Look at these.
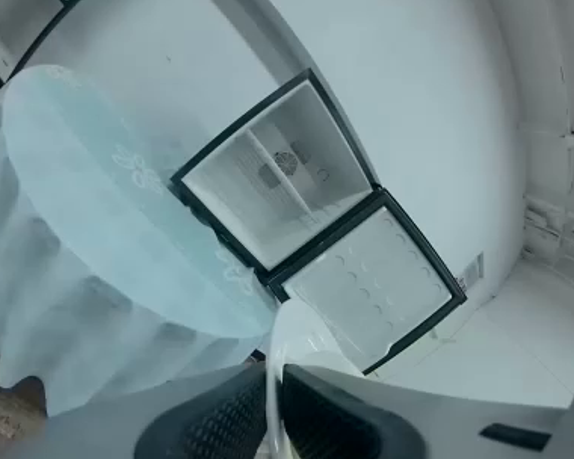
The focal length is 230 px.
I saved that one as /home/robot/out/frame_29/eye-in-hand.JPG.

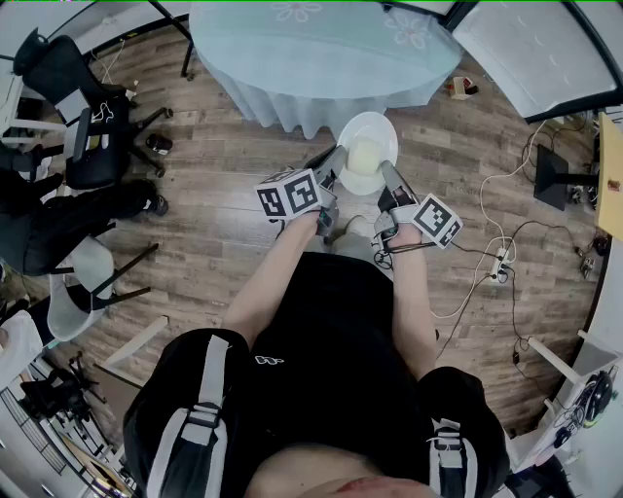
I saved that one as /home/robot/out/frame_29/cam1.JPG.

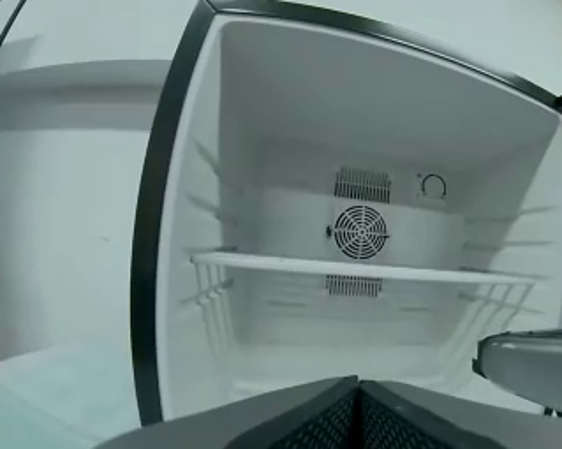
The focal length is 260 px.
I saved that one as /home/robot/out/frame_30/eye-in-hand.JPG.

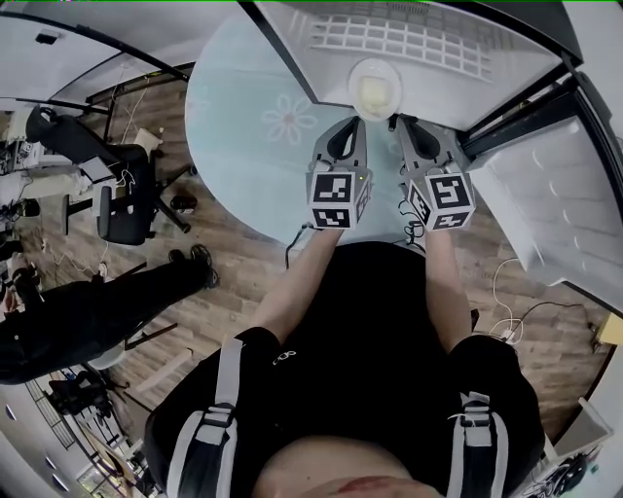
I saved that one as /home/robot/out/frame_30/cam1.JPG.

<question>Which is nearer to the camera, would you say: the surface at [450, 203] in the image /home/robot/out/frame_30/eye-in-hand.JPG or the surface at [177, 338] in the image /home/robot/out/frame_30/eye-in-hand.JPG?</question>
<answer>the surface at [177, 338] in the image /home/robot/out/frame_30/eye-in-hand.JPG</answer>
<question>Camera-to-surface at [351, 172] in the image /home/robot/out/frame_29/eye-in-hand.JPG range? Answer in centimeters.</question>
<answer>70.9 cm</answer>
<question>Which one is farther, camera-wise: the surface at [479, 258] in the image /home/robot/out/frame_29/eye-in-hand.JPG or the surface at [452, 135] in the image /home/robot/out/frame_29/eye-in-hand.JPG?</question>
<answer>the surface at [479, 258] in the image /home/robot/out/frame_29/eye-in-hand.JPG</answer>
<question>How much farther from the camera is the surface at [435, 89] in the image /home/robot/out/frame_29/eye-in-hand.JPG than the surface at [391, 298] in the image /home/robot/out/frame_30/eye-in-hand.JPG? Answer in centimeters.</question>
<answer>74.8 cm</answer>
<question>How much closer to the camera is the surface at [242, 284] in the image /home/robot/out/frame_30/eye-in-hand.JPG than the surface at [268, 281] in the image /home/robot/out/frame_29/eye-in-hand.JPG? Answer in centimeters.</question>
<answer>27.8 cm</answer>
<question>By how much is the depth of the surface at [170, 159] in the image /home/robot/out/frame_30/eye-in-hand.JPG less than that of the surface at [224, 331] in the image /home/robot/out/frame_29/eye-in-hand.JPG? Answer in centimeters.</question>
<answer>16.5 cm</answer>
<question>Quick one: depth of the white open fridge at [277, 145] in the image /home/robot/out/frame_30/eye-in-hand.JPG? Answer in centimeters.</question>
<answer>39.5 cm</answer>
